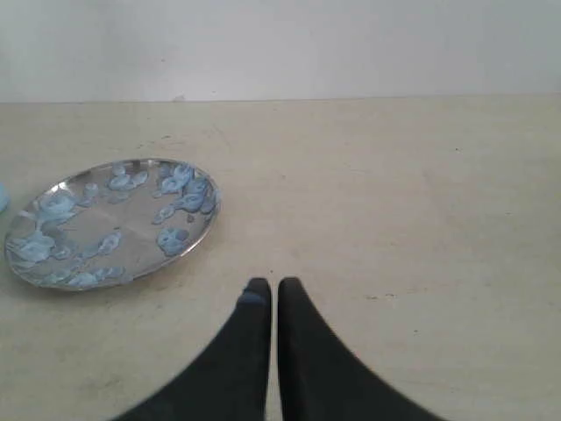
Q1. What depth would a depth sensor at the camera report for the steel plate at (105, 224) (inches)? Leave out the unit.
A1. 17.7

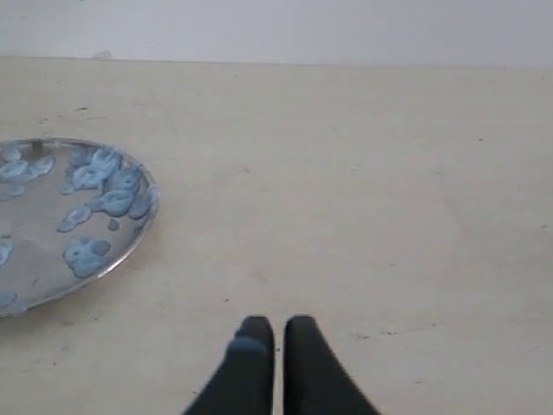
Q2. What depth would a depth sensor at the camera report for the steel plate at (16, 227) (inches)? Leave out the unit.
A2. 17.4

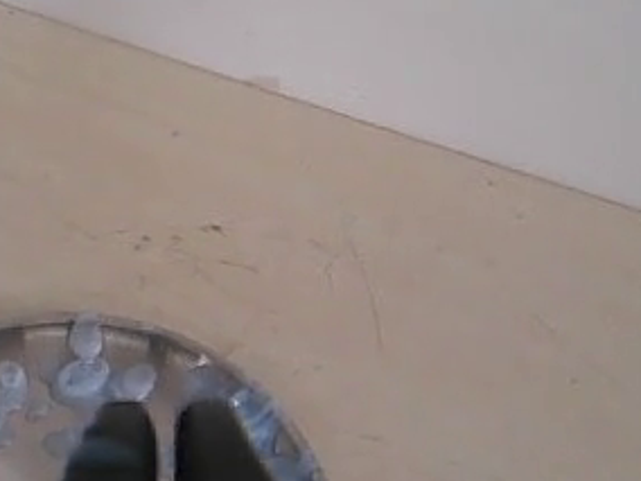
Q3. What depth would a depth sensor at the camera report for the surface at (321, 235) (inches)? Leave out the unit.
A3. 23.0

